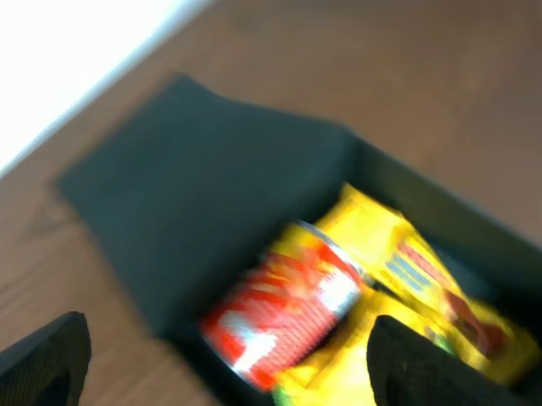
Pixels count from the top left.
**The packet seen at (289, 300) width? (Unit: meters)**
0.062 meters.

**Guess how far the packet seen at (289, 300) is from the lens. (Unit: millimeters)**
231 millimeters.

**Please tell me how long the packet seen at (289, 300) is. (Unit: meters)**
0.100 meters.

